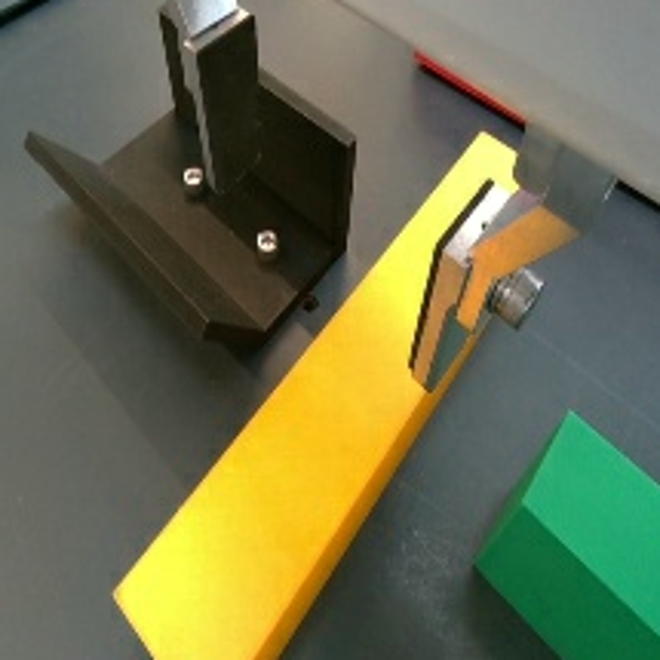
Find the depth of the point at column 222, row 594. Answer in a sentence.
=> The point at column 222, row 594 lies at roughly 12.6 centimeters from the camera.
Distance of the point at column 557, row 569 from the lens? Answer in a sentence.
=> The depth of the point at column 557, row 569 is 13.8 centimeters.
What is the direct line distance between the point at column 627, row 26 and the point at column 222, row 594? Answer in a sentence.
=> The distance of the point at column 627, row 26 from the point at column 222, row 594 is about 12.2 centimeters.
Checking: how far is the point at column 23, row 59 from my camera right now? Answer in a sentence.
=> From the viewpoint of this photo, the point at column 23, row 59 is 29.2 centimeters away.
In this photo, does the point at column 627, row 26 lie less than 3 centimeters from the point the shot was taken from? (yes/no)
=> No.
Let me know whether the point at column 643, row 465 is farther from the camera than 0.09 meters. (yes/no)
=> Yes.
